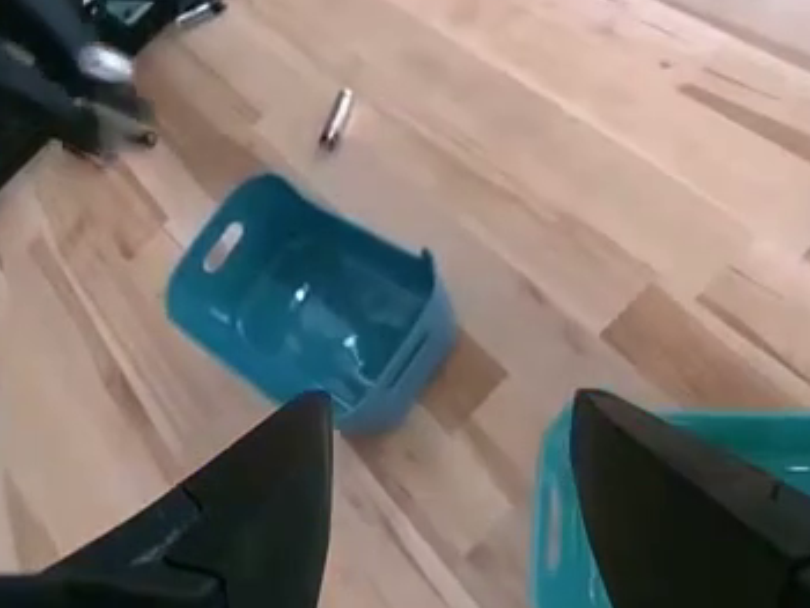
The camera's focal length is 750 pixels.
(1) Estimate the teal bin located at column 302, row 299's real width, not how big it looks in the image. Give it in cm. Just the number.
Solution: 10.7
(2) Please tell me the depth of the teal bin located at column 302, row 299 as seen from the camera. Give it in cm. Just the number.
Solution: 45.6
